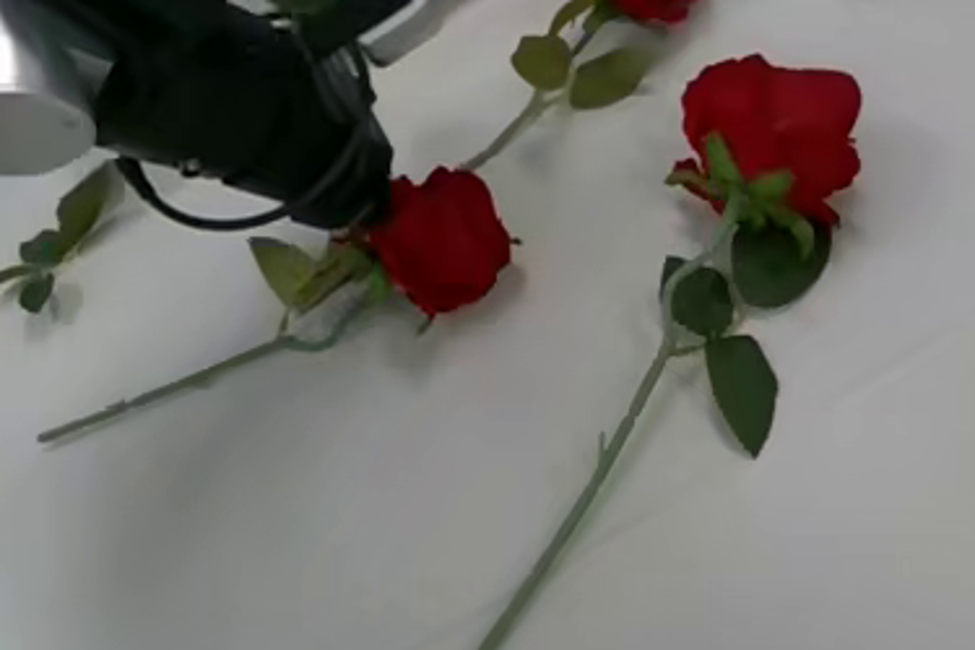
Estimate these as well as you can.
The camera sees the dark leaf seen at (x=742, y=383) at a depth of 44.0 cm.
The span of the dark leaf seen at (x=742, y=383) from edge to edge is 2.7 cm.
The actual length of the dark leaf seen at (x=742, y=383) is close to 4.8 cm.
